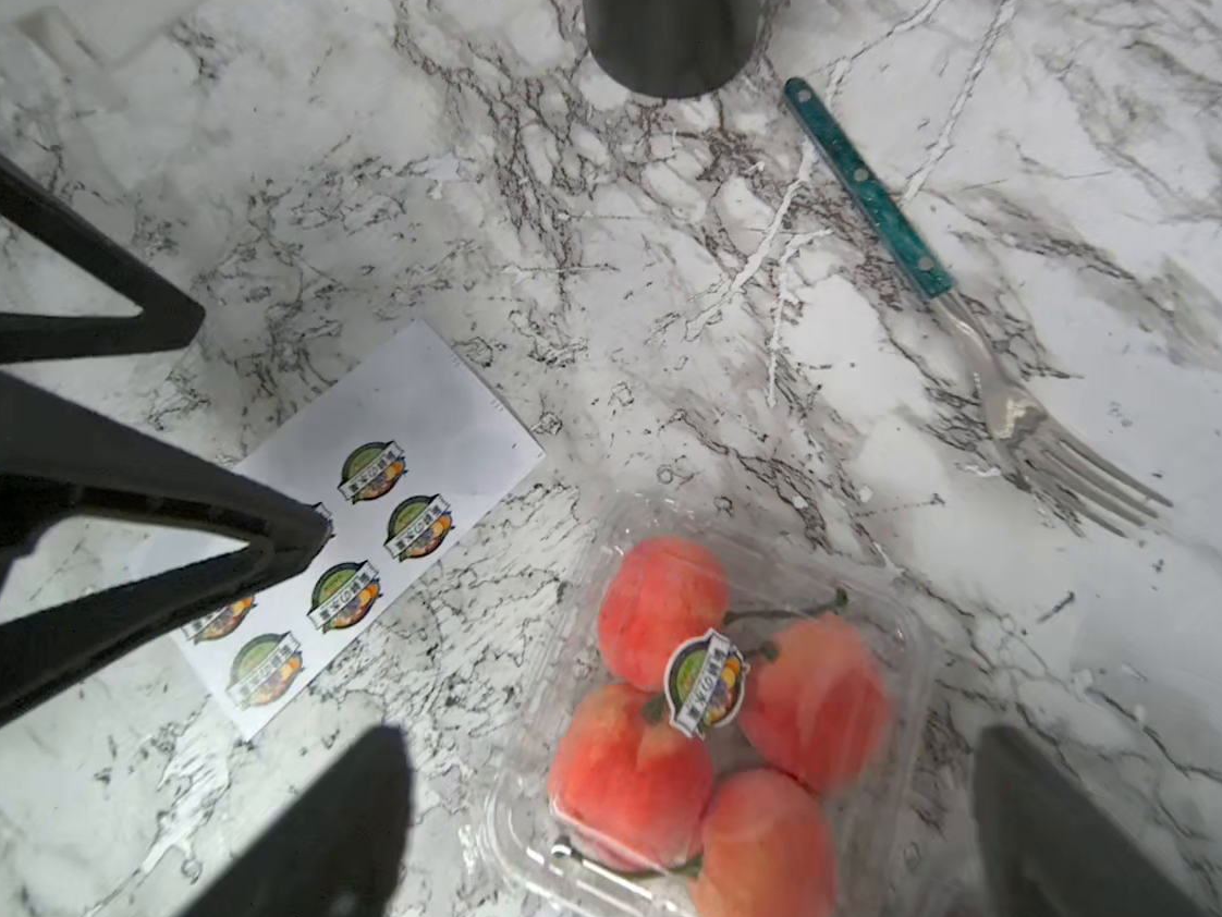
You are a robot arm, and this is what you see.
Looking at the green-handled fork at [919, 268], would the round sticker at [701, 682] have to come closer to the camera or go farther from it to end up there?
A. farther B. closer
A.
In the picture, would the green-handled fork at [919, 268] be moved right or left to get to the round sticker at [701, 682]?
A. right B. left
B.
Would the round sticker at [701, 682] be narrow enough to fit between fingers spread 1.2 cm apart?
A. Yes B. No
B.
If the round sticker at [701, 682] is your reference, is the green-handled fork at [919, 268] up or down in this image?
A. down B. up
B.
